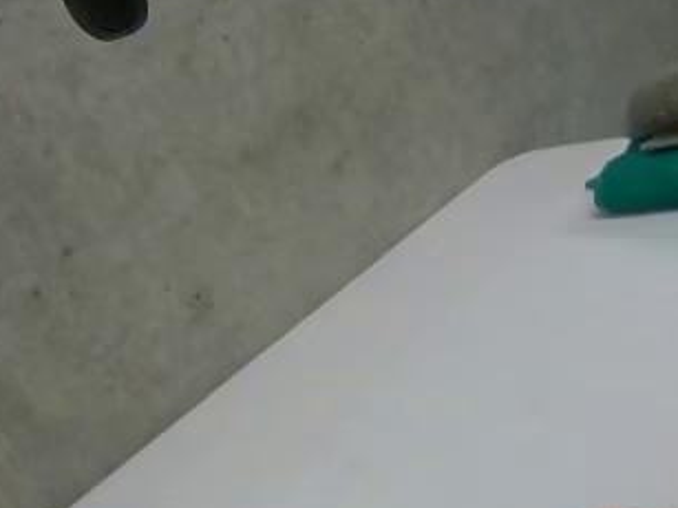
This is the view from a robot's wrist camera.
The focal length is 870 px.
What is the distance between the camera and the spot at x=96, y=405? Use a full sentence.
The distance between the camera and the spot at x=96, y=405 comes out to 717 millimetres.
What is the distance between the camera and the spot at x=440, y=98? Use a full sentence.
The distance between the camera and the spot at x=440, y=98 comes out to 969 millimetres.
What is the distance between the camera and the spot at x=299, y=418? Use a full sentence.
The distance between the camera and the spot at x=299, y=418 comes out to 644 millimetres.
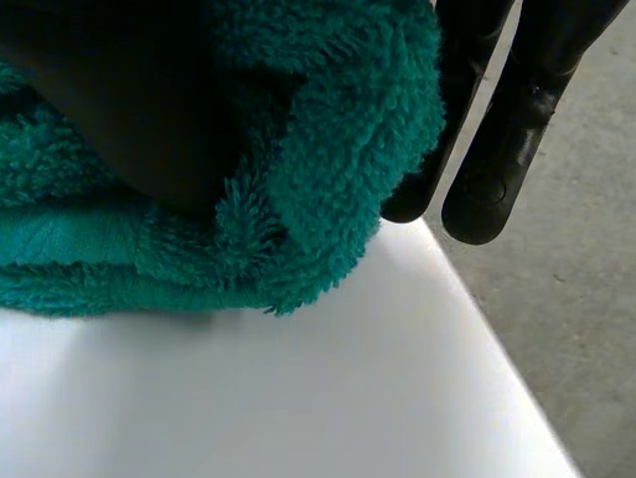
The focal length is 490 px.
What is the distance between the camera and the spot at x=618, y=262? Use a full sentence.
The distance between the camera and the spot at x=618, y=262 comes out to 603 millimetres.
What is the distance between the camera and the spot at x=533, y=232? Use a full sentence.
The distance between the camera and the spot at x=533, y=232 comes out to 580 millimetres.
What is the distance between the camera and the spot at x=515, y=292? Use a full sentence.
The distance between the camera and the spot at x=515, y=292 comes out to 618 millimetres.
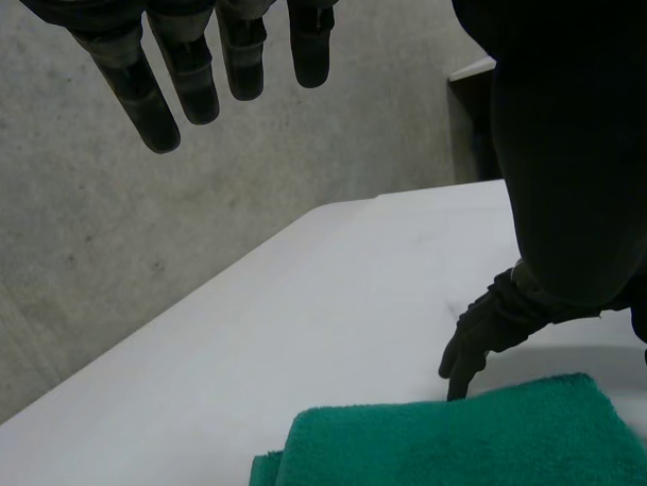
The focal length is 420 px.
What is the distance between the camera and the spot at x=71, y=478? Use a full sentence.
The distance between the camera and the spot at x=71, y=478 comes out to 390 millimetres.
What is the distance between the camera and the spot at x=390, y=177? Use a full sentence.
The distance between the camera and the spot at x=390, y=177 comes out to 1319 millimetres.
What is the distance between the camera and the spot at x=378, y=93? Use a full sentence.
The distance between the camera and the spot at x=378, y=93 comes out to 1276 millimetres.
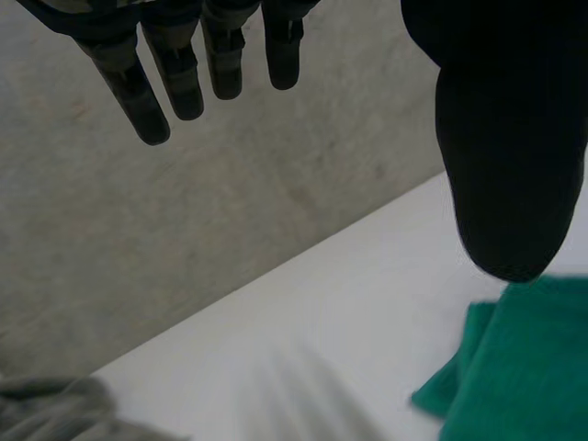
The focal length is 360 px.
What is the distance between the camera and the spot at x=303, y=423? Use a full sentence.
The distance between the camera and the spot at x=303, y=423 comes out to 304 millimetres.
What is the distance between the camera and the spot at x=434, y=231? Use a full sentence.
The distance between the camera and the spot at x=434, y=231 comes out to 531 millimetres.
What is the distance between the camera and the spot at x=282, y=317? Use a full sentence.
The distance between the camera and the spot at x=282, y=317 comes out to 500 millimetres.
